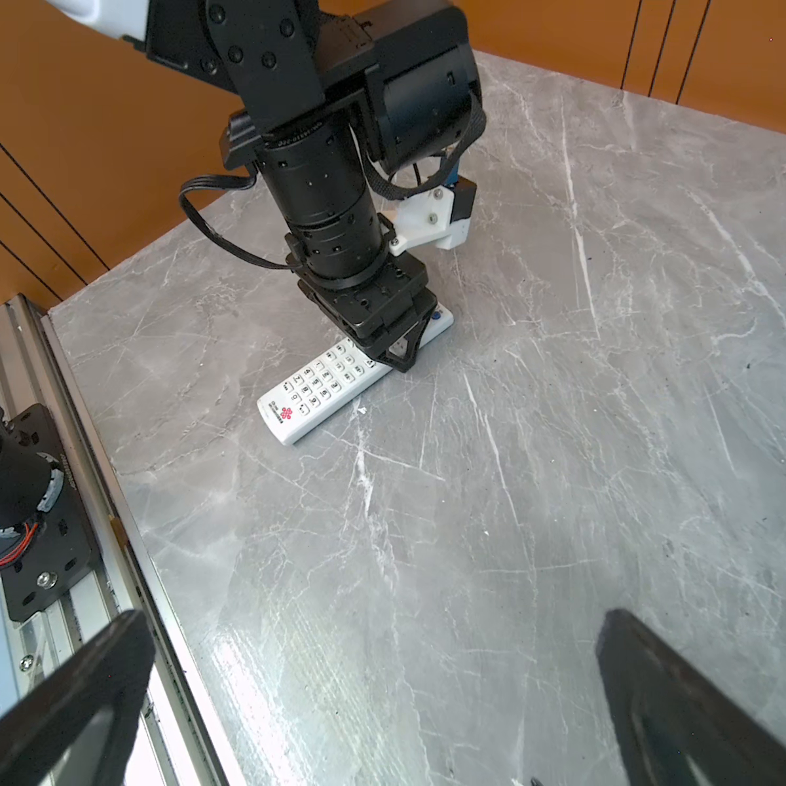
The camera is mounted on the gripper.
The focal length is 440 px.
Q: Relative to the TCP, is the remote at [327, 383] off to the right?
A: No
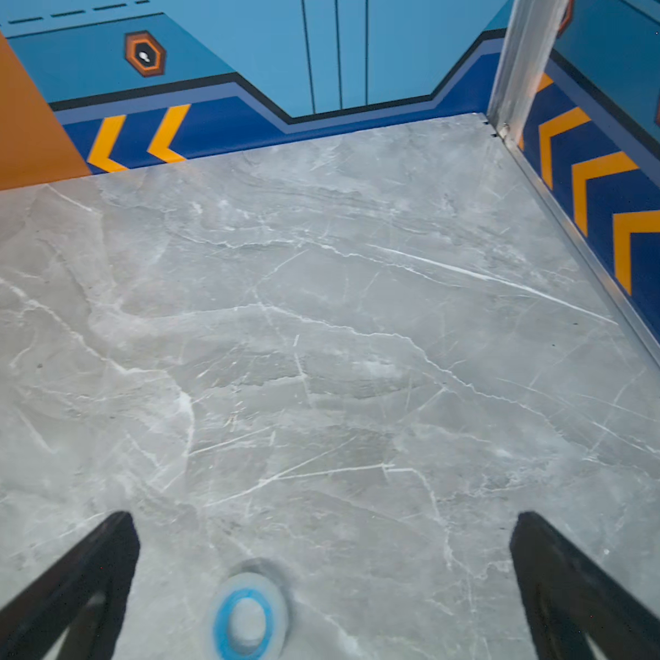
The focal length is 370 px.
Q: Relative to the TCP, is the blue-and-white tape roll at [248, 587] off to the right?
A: No
